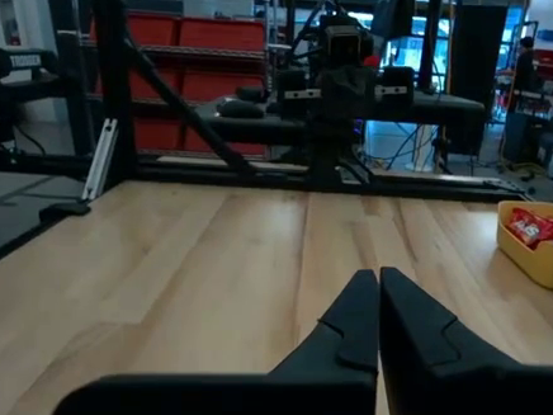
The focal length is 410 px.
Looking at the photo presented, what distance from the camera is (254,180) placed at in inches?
30.05

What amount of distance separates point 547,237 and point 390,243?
0.197 meters

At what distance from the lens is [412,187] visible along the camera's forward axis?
752 mm

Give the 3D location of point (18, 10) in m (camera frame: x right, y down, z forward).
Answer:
(-1.949, -1.498, 3.428)

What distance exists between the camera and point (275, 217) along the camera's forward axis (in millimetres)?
629

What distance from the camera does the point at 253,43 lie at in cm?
266.8

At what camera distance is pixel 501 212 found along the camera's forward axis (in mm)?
542

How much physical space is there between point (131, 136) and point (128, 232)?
0.871 ft

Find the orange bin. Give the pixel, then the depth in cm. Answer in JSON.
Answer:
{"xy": [530, 259], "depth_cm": 45.8}

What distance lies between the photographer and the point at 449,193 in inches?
29.00

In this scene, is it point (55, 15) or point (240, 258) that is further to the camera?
point (55, 15)

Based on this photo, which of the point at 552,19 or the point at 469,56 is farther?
the point at 552,19

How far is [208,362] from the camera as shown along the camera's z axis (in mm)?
336

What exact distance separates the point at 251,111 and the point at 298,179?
1.383 ft

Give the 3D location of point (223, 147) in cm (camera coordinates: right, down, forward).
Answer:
(-9.0, -10.5, 75.4)

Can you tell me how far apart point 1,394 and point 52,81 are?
0.706 meters

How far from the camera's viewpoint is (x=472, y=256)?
51.8 cm

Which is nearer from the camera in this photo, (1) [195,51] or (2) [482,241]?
(2) [482,241]
